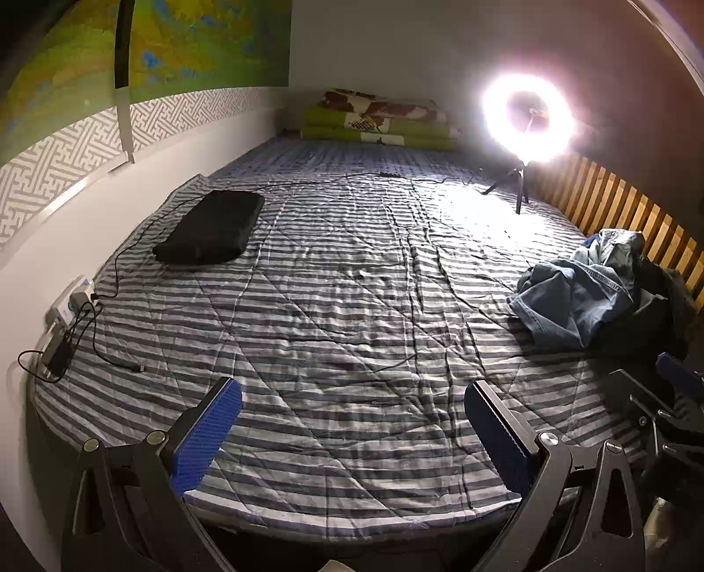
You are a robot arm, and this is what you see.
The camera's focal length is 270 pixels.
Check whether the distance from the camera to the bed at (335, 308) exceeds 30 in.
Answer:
No
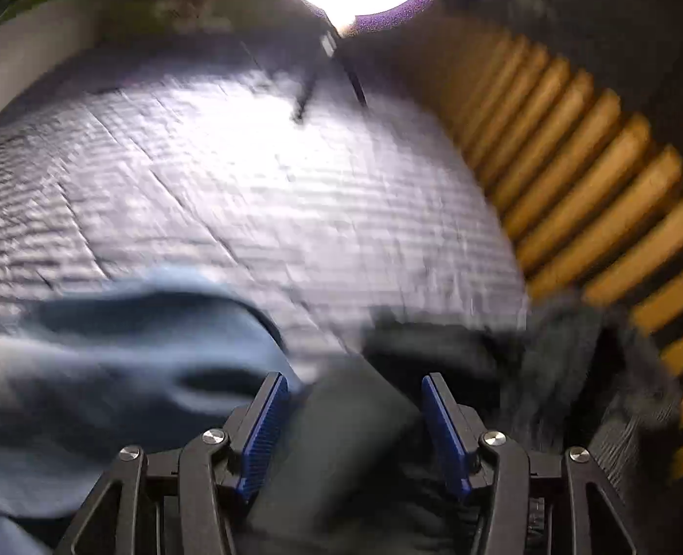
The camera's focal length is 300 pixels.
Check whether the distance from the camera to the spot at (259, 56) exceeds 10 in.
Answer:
Yes
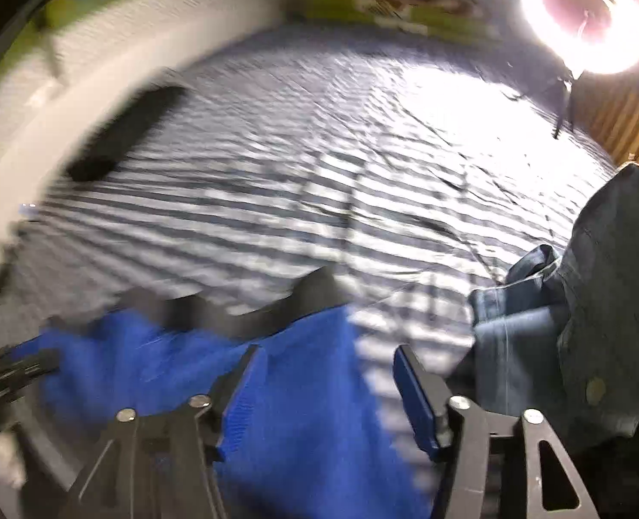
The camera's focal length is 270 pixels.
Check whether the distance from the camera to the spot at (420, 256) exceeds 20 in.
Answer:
No
